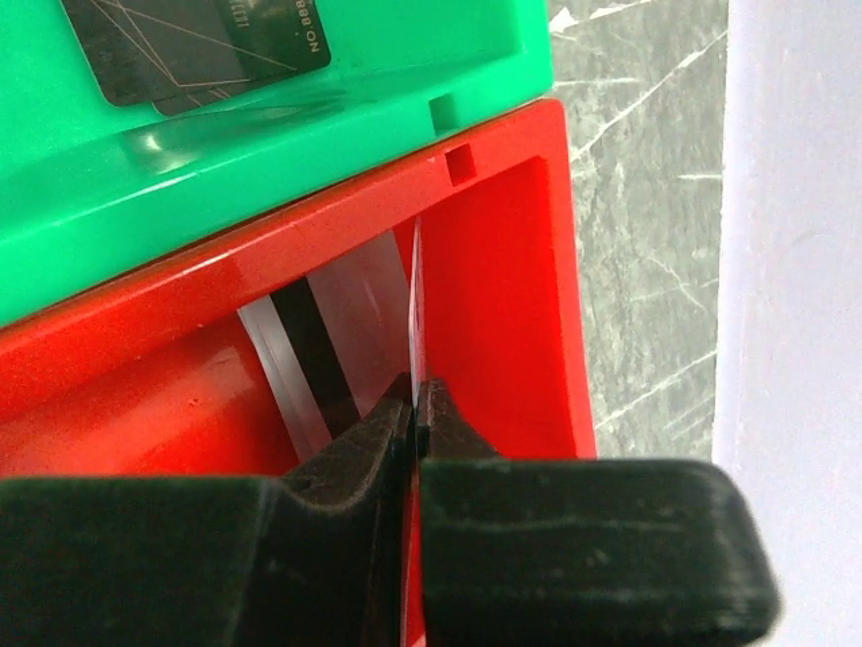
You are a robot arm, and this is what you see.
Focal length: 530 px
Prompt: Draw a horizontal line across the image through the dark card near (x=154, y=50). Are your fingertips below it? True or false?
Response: true

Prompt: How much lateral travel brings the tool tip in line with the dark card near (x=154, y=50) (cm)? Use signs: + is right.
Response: -7

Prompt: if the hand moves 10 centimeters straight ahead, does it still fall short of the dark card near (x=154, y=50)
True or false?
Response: false

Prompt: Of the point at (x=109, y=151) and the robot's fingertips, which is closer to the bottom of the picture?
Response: the robot's fingertips

